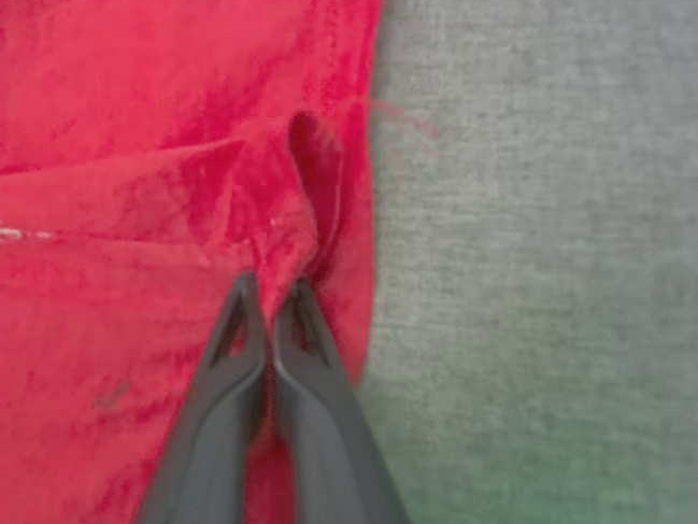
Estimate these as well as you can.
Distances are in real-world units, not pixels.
* **point (39,260) ↔ point (138,466) distance:** 4.6 cm
* **d(point (682,57), point (52,508)):** 14.5 cm
* **camera depth of point (629,179):** 10.3 cm
* **point (629,179) → point (631,101) length:** 1.6 cm
* **camera-to-point (138,466) distance:** 8.8 cm
